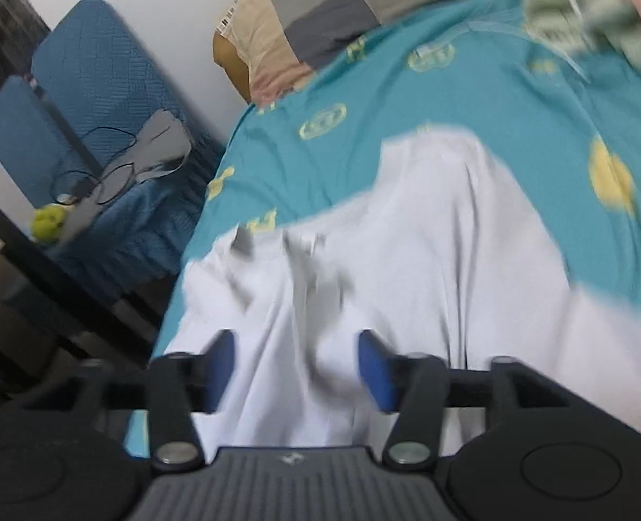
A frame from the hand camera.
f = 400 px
depth of the surface at (192, 163)
I need it in millimeters. Answer in JSON.
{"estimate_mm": 919}

How far does the camera sit from the surface at (384, 192)? I need it in millimeters. Answer in JSON.
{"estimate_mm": 319}

Along the viewing direction, how far away is the surface at (497, 92)? I need it in millimeters. Answer in JSON.
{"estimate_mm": 362}

Distance of the surface at (497, 92) relative to the surface at (158, 85)? I need it in millimeters. Answer in JSON.
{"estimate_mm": 966}

Tell me how far into the scene the surface at (550, 71) sits, measured from the camera. I need it in millimeters. Answer in JSON.
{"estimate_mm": 331}

camera distance: the surface at (273, 127) less than the surface at (158, 85)? Answer in JSON.
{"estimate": true}

